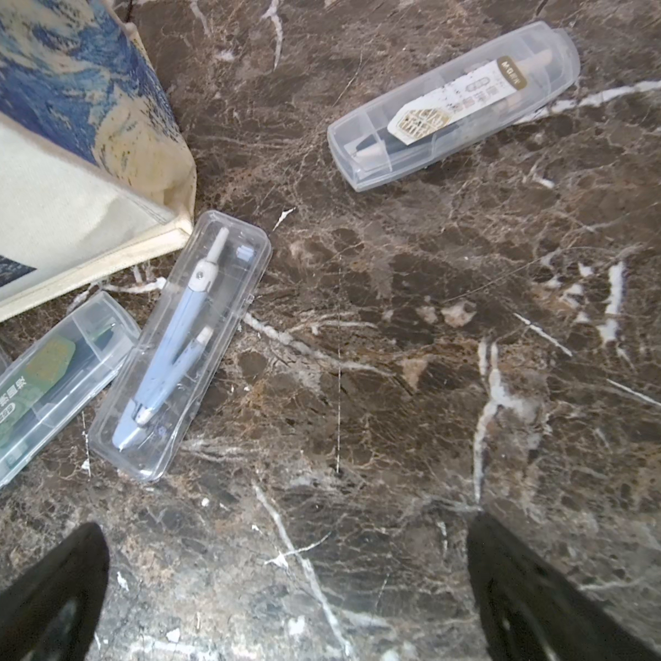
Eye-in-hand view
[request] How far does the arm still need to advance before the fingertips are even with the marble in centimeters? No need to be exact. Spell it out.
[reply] ten centimetres
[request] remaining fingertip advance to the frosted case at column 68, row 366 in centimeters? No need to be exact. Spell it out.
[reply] eleven centimetres
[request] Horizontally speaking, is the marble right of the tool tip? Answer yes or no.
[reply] yes
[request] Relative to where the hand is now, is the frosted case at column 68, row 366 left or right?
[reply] left
